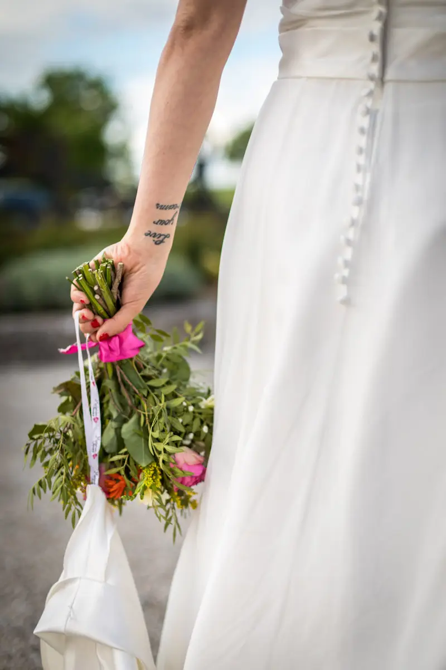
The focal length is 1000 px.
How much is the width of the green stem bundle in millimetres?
49 mm
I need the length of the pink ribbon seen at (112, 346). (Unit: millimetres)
96 mm
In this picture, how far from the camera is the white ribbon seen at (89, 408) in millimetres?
1157 mm
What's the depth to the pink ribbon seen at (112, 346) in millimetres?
1121 mm
